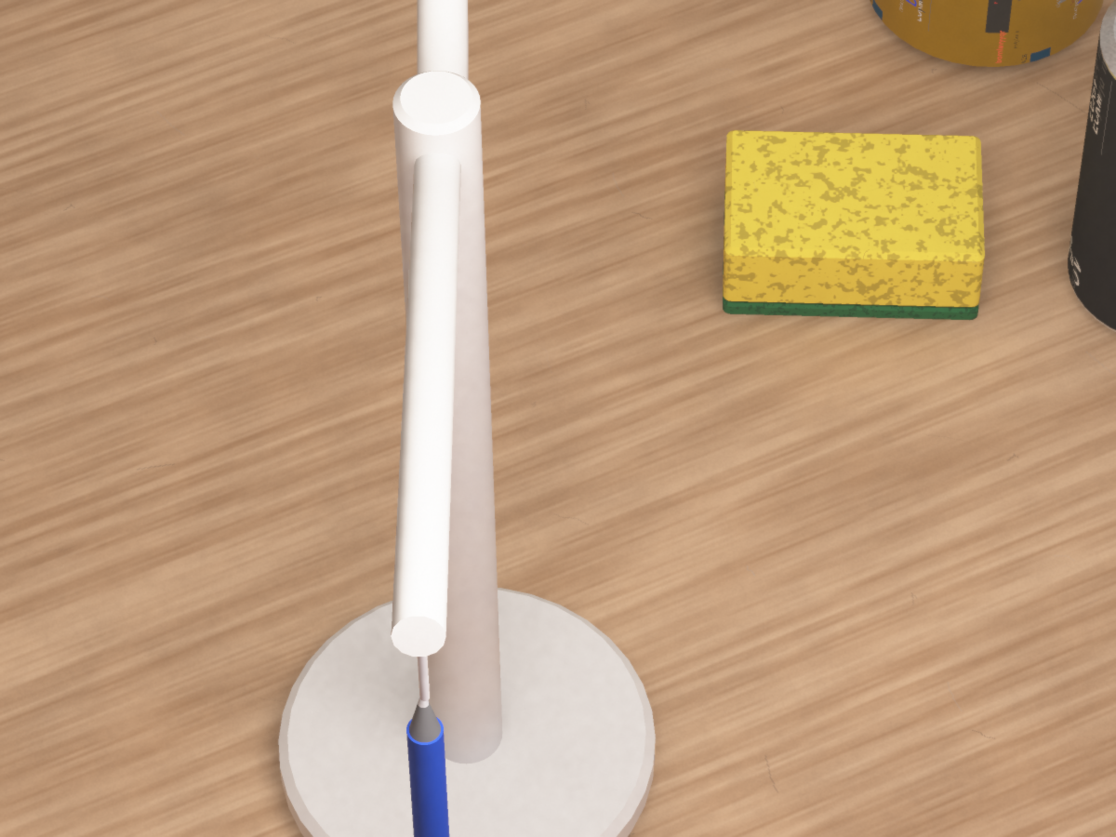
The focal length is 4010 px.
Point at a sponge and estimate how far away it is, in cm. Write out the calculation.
Position in the image: (853, 225)
Endpoints: (724, 222), (983, 228)
Size in pixels = √((983 - 724)² + (228 - 222)²) = 259 px
Real size ≈ 8.7 cm
Distance = focal length · real size / size in pixels = 4010 · 8.7 / 259 = 134.7 cm
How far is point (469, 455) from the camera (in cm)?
112.7
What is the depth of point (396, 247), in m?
1.40
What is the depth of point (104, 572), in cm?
131.2
